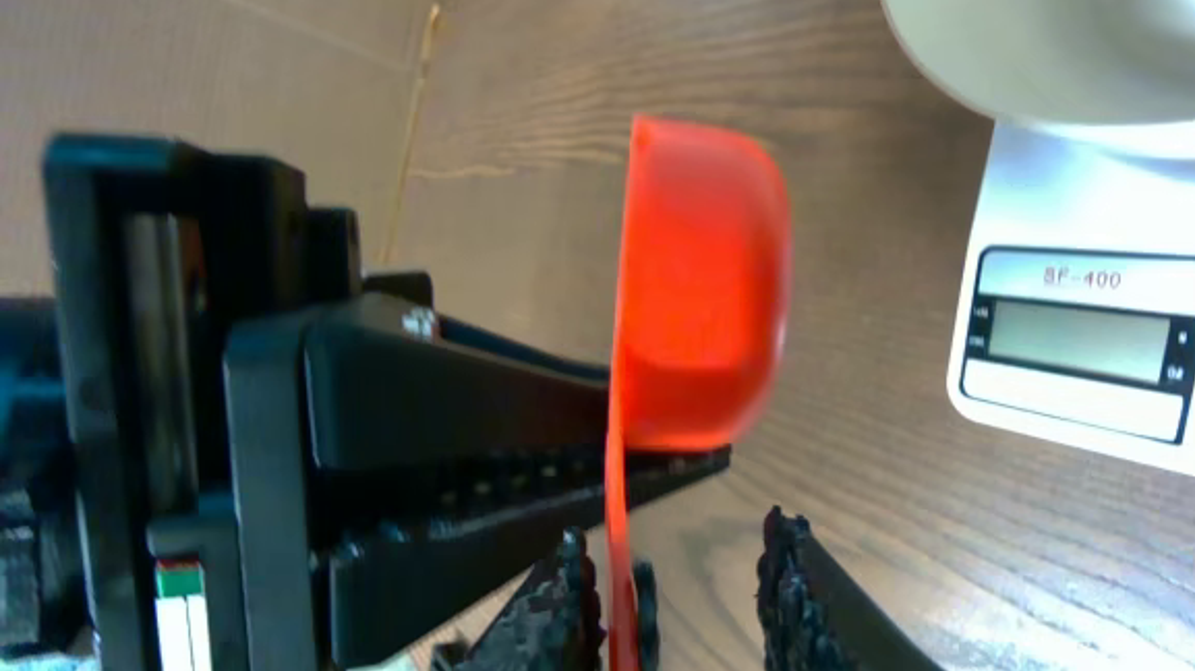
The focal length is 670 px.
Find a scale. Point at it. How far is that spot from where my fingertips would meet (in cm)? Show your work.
Where the fingertips would meet: at (655, 595), depth ≈ 9.5 cm
Scale: at (1140, 353), depth ≈ 20.1 cm
Ahead = object depth - fingertip depth = 20.1 - 9.5 = 10.6 cm
Right of the fingertips ≈ 14.6 cm
Down from the fingertips ≈ -3.3 cm
Straight-line distance = √(ahead² + right² + down²) = √(10.6² + 14.6² + (-3.3)²) = 18.3 cm
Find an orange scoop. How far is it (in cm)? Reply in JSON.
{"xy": [707, 235], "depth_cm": 10.4}
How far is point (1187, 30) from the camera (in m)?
0.184
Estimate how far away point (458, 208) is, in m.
0.649
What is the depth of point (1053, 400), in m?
0.219
